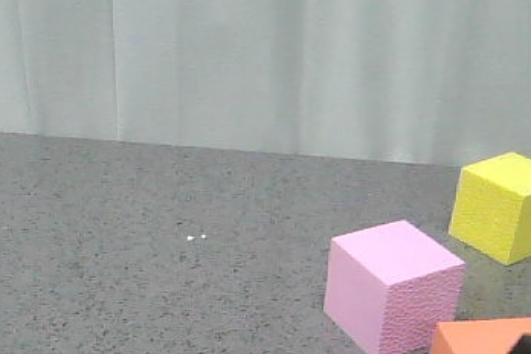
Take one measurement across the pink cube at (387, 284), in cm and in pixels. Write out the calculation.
Real span ≈ 8.2 cm
Endpoints: (344, 330), (431, 238)
Apparent span = √((431 − 344)² + (330 − 238)²) = 127 px
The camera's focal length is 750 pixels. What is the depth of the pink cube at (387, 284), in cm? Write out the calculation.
Distance from the camera = focal length × real span / apparent span = 750 × 8.2 / 127 = 48.4 cm
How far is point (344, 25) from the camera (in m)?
0.682
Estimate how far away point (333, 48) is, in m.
0.694
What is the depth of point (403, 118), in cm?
72.1
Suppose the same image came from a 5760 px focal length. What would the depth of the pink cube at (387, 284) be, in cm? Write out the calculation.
Distance from the camera = focal length × real span / apparent span = 5760 × 8.2 / 127 = 371.9 cm
